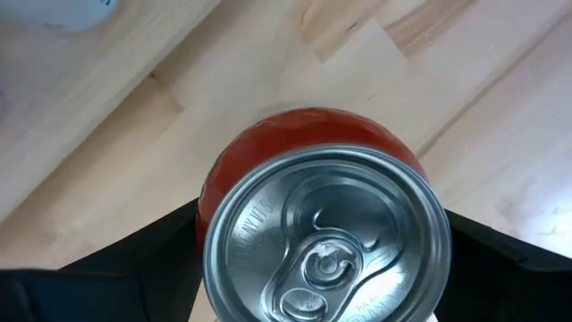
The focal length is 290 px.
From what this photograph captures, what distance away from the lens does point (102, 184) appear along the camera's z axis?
21.2 cm

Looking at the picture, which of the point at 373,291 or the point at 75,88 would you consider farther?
the point at 75,88

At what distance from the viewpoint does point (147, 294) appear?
0.06 meters

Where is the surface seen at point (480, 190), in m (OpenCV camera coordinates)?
(0.169, 0.024, 0.245)

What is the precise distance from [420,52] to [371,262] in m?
0.20

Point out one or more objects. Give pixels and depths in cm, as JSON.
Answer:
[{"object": "silver pull-tab lid", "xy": [323, 234], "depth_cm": 7.5}]

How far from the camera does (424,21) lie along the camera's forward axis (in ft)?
0.72

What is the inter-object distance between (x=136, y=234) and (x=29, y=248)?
213mm

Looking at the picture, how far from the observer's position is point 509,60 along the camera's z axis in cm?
23.1

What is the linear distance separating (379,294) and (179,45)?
197 millimetres

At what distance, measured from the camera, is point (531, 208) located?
25.3cm

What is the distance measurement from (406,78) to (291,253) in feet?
0.64

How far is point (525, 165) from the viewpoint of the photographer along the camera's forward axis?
0.25 m

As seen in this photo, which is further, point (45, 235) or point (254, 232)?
point (45, 235)

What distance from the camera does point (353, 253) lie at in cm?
7.6

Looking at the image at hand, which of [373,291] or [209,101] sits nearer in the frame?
[373,291]

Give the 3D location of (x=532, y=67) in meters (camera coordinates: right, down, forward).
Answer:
(0.204, -0.077, 0.234)

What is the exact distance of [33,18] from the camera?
0.495 feet
